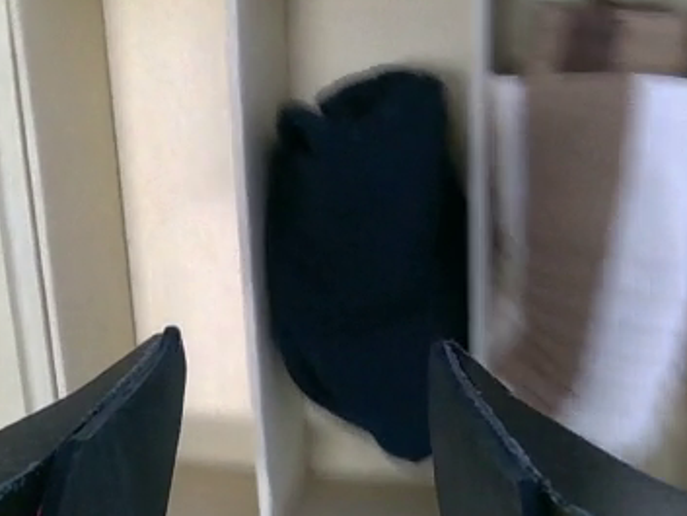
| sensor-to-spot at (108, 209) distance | 237 millimeters |
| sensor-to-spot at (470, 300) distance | 180 millimeters |
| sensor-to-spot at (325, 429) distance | 240 millimeters |
